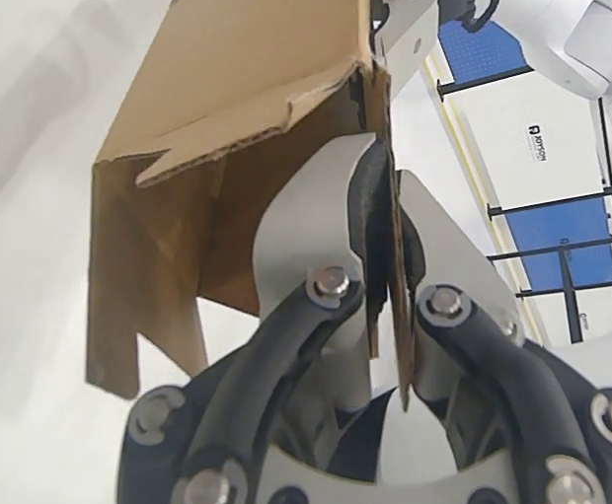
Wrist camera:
Say the depth of the surface at (309, 306). Answer in centimeters. Leave out the unit. 9.0
Depth check: is the surface at (438, 396) in front of the surface at (534, 171) from the camera's point of view? Return a boolean. true
Let me know the depth of the surface at (519, 348). Answer in centimeters. Leave out the unit. 8.0
Quick one: depth of the surface at (202, 440) in centimeters? Leave out the unit. 7.3
Where along the depth axis is the surface at (420, 33), counting from the camera in centimeters? Leave out the unit. 15.5
